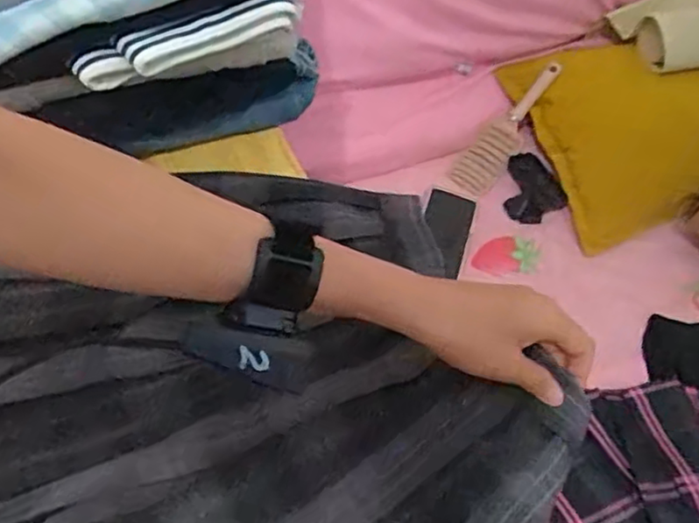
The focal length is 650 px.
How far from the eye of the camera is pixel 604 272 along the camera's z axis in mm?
894

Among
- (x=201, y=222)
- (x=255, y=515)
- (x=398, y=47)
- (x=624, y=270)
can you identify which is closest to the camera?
(x=201, y=222)

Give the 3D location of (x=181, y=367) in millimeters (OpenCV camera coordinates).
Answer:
(-118, 75, 462)

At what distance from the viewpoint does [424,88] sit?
0.988m

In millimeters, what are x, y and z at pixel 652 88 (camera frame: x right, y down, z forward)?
(455, -261, 975)

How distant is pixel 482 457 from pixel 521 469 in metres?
0.024

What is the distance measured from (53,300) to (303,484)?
0.246m

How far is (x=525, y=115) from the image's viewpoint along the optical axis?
101.3 cm

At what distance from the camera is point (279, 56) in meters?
0.583

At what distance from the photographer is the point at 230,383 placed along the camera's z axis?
1.491ft

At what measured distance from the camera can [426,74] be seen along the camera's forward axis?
3.221 feet

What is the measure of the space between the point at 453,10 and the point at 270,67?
0.461 metres

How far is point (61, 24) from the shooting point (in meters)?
0.455

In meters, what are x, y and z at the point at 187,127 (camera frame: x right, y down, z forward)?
(-0.151, -0.125, 0.611)

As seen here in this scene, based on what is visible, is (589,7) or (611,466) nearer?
(611,466)

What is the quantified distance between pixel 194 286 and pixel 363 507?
0.571 ft

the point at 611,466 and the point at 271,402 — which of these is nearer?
the point at 271,402

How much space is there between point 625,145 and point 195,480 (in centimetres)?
85.9

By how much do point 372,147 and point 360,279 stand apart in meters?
0.673

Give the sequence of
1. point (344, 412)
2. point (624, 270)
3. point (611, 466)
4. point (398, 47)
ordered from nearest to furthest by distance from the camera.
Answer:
point (344, 412) < point (611, 466) < point (624, 270) < point (398, 47)

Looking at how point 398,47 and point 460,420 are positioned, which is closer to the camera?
point 460,420

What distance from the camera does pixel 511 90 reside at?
100.2 centimetres

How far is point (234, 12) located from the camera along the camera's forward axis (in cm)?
51.2
